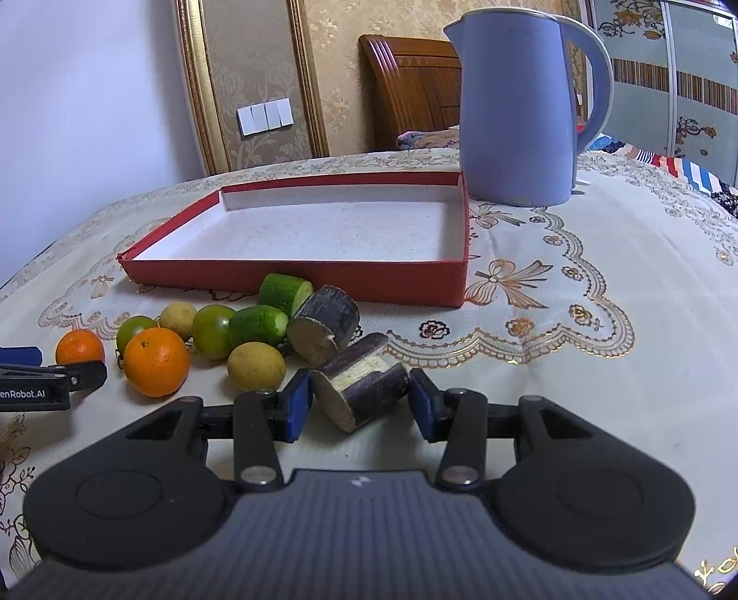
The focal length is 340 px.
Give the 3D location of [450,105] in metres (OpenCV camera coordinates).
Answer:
(0.373, -0.782, 1.240)

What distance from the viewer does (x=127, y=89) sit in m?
0.723

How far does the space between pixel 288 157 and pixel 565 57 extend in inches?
36.67

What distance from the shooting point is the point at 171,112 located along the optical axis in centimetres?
84.1

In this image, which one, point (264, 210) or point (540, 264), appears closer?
point (540, 264)

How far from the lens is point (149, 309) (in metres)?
0.266

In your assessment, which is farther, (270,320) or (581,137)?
(581,137)

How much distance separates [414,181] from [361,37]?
106.5 centimetres

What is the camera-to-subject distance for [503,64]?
0.283 metres

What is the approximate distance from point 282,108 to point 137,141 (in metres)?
0.477

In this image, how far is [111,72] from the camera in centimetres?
66.2

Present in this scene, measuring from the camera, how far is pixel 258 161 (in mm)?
998

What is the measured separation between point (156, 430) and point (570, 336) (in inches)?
8.12

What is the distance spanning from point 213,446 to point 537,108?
405 millimetres

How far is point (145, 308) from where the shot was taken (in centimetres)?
26.8

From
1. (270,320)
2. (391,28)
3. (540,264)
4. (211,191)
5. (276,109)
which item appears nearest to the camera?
(270,320)

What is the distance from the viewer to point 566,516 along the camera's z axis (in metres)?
0.040

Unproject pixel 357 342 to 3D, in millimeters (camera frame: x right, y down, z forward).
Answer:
(-1, 20, 142)

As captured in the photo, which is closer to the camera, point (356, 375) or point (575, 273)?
point (356, 375)

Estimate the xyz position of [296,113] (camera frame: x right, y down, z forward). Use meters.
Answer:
(-0.209, -0.587, 0.999)

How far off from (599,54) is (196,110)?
3.185ft

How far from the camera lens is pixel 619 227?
281 mm

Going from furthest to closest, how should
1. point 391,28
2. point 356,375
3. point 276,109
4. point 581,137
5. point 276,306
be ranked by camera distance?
1. point 391,28
2. point 276,109
3. point 581,137
4. point 276,306
5. point 356,375
